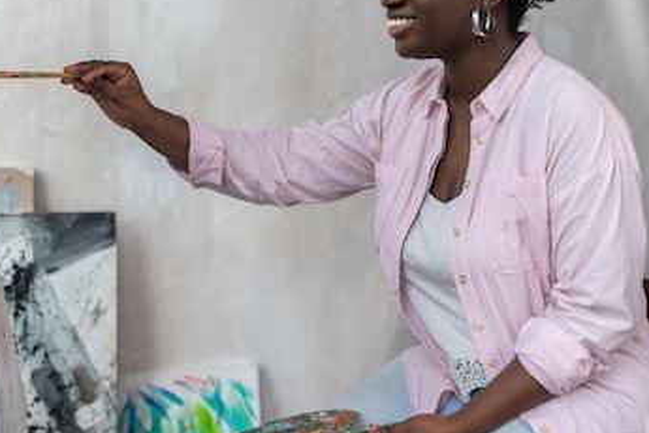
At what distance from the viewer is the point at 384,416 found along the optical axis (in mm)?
1752

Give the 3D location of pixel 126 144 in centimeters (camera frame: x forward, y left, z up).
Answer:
(207, 42, 15)

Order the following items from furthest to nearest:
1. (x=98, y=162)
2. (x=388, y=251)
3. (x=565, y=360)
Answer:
(x=98, y=162), (x=388, y=251), (x=565, y=360)

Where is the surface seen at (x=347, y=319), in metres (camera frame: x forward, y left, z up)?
(2.37, -0.05, -0.24)

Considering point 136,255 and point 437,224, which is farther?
point 136,255

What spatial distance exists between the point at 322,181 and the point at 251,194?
0.15 metres

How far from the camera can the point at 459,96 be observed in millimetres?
1705

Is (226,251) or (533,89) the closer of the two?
(533,89)

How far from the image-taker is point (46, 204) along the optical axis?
2024 mm

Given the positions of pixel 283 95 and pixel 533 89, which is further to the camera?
pixel 283 95

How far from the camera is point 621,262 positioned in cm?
148

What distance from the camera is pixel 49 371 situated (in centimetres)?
195

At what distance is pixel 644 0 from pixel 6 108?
1688mm

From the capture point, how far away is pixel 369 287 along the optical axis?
2379 mm

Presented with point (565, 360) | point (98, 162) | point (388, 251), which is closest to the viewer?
point (565, 360)

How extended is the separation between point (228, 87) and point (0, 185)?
0.54 meters

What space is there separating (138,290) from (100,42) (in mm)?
546

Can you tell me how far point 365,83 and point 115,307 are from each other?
78 cm

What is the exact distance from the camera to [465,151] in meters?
1.67

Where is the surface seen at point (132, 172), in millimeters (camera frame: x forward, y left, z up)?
(2086, 411, 94)

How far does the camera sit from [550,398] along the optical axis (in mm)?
1520

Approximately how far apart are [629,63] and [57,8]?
1528 millimetres

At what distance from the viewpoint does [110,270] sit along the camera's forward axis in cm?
200
